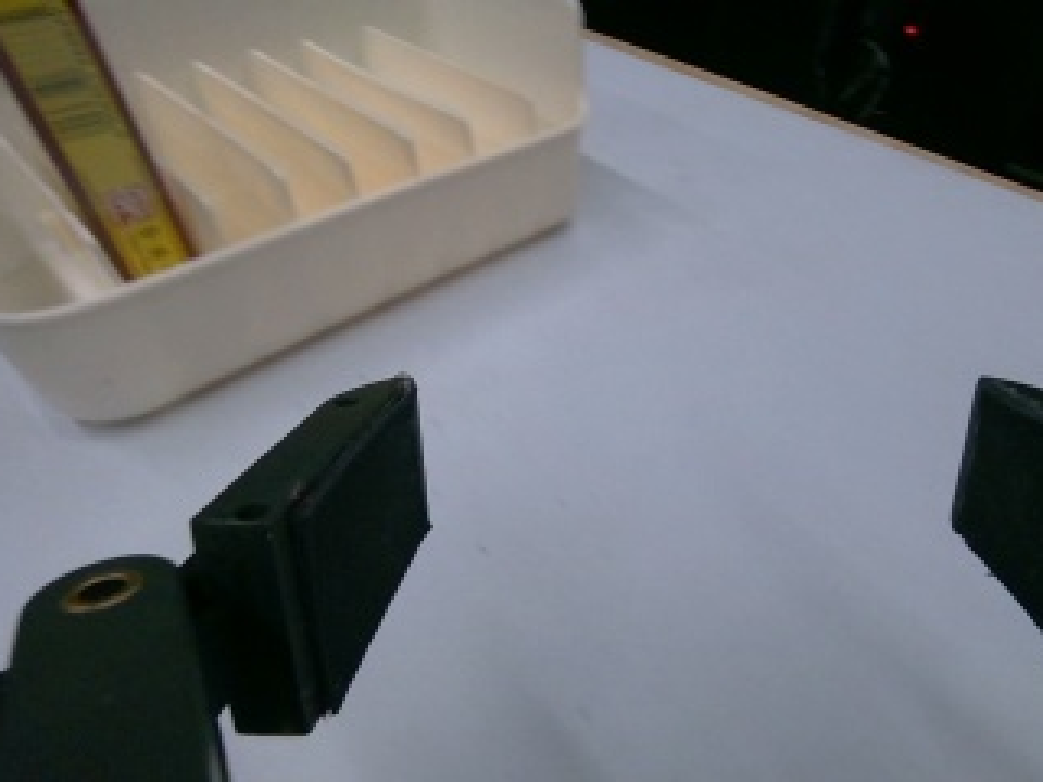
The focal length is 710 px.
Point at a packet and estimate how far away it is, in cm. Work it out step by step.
Location: (79, 122)
Endpoints: (48, 146), (121, 103)
Span in the image = sqrt((121 - 48)^2 + (146 - 103)^2) = 85 px
Actual span ≈ 2.2 cm
Depth = focal length * actual span / span in the image = 710 * 2.2 / 85 = 18.4 cm
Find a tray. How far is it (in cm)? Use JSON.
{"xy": [311, 275], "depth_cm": 23.9}
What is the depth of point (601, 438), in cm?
23.2
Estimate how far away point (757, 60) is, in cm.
155.5
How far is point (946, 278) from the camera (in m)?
0.309
